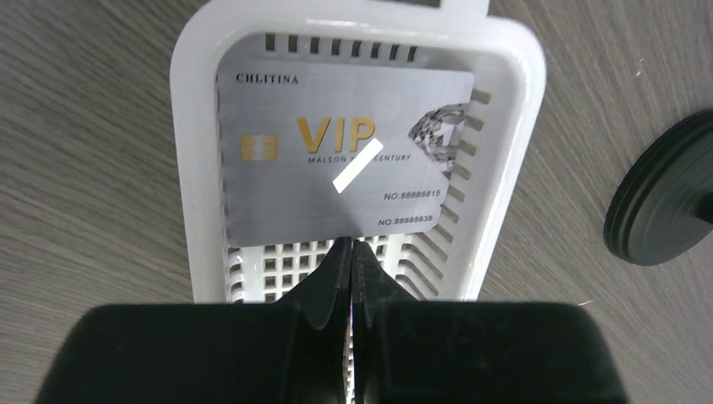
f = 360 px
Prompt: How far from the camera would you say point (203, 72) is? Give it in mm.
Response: 80

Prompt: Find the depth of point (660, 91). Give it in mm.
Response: 195

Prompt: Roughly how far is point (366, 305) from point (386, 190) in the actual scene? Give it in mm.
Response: 68

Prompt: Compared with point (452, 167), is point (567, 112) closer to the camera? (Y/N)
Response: N

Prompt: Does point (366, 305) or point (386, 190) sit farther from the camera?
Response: point (386, 190)

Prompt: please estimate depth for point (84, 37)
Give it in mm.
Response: 101

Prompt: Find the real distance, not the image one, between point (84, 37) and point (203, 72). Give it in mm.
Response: 51

